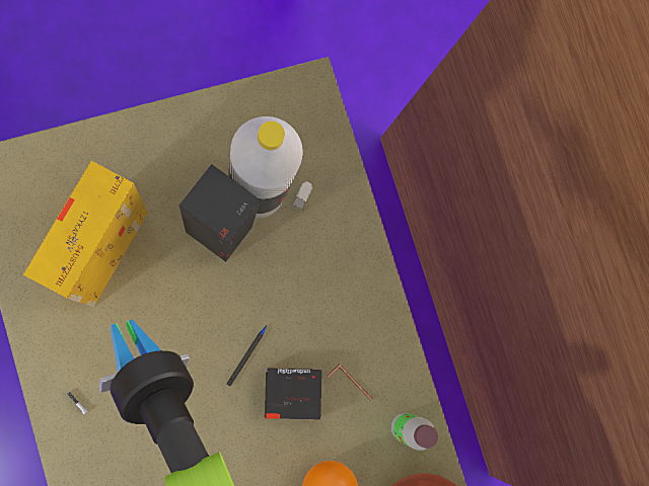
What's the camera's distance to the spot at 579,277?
Around 119.6 cm
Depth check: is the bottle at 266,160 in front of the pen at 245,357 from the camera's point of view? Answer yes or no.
Yes
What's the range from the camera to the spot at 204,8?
Around 199.2 cm
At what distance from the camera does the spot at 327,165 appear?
Around 118.2 cm
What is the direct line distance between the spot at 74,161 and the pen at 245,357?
Around 38.6 cm
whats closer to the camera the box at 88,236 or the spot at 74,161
The box at 88,236
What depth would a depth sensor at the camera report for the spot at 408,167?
Around 185.6 cm
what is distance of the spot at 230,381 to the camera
Around 111.1 cm
